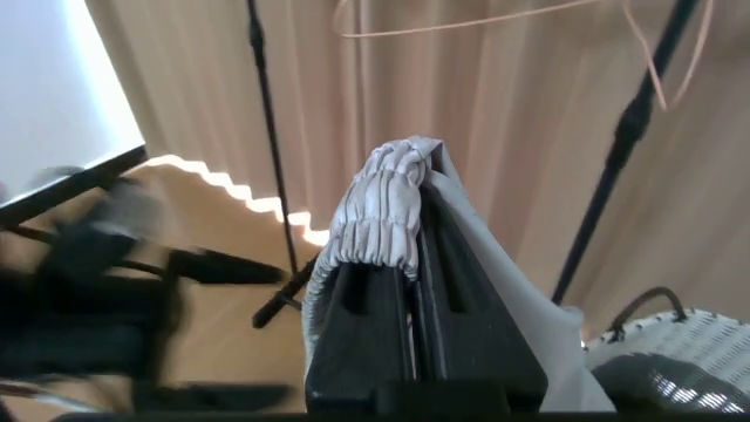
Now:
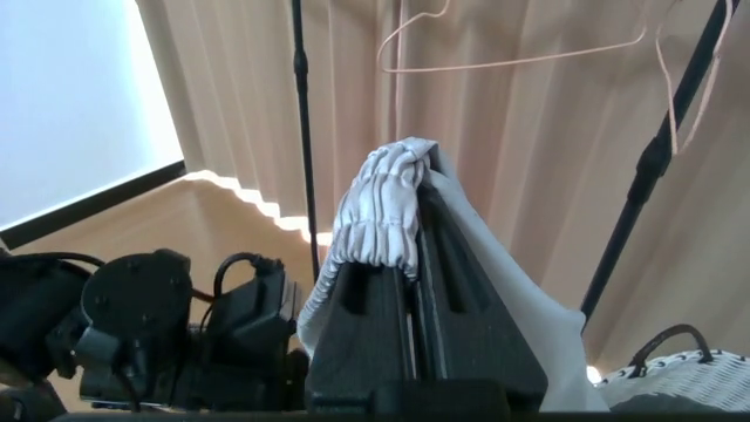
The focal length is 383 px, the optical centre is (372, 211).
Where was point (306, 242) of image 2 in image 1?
[279, 223]
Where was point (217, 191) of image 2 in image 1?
[183, 176]
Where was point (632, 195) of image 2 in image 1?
[610, 161]
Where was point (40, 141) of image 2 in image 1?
out of view
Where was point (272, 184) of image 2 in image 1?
[241, 166]
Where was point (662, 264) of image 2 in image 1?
[638, 225]
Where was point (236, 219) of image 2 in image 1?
[206, 204]
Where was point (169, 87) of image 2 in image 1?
[119, 66]
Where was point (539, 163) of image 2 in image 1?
[514, 129]
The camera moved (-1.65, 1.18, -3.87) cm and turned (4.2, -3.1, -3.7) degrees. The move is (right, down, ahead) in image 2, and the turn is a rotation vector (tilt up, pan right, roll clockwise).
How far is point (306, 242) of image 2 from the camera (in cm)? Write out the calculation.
Same point in image 1: (279, 223)
Lens distortion: small
With the camera's turn undone = (279, 223) rotated by (-4.2, 3.1, 3.7) degrees = (299, 246)
Parallax in x = 299 − 306 = -7 px, too small to triangulate
Depth ≈ 162.5 cm
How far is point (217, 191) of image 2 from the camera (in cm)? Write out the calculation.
Same point in image 1: (183, 176)
Lens distortion: small
With the camera's turn undone = (183, 176) rotated by (-4.2, 3.1, 3.7) degrees = (211, 194)
Parallax in x = 211 − 217 = -6 px, too small to triangulate
Depth ≈ 195.5 cm
